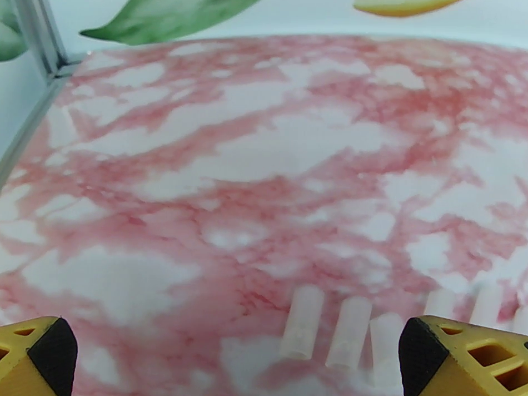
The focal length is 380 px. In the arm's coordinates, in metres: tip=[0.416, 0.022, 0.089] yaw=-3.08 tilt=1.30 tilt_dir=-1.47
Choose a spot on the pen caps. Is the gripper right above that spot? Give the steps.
Pen caps: at (303, 332)
Spot straight below the gripper: (241, 392)
Offset right in the picture ≈ 0.032 m
Offset up in the picture ≈ 0.028 m
Picture right, in the arm's axes = (cos(yaw), sin(yaw)) = (cos(-3.08), sin(-3.08)) = (-0.998, -0.062)
Picture up, in the arm's axes = (-sin(yaw), cos(yaw)) = (0.062, -0.998)
Move = offset right × picture right + offset up × picture up = 0.032 × (-0.998, -0.062) + 0.028 × (0.062, -0.998) = (-0.030, -0.030) m
New position = tip + move = (0.416, 0.022) + (-0.030, -0.030) = (0.386, -0.008) m
Distance to move = √((-0.030)² + (-0.030)²) = 0.042 m
Lined up (within 0.02 m)? 0.042 ≥ 0.02, so no
